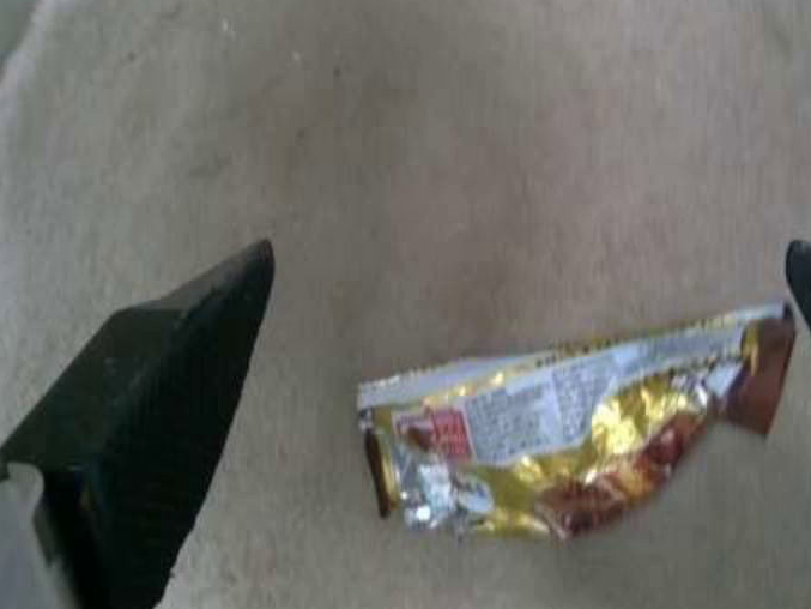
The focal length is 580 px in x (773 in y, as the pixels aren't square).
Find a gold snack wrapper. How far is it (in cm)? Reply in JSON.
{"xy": [550, 441], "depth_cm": 28.0}
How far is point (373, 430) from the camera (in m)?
0.282
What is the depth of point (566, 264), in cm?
31.7
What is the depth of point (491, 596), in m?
0.276
